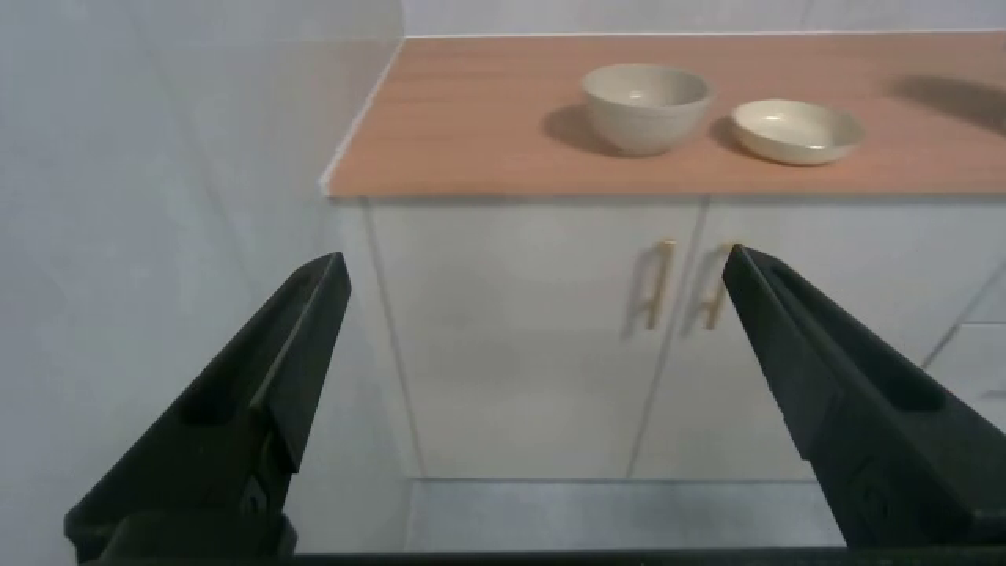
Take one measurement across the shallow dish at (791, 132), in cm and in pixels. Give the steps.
True size ≈ 14.6 cm
Edges: (733, 132), (862, 132)
Size in pixels = 862 − 733 = 129 px
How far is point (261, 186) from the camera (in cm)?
41.6
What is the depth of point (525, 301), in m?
0.676
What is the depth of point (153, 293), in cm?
29.8
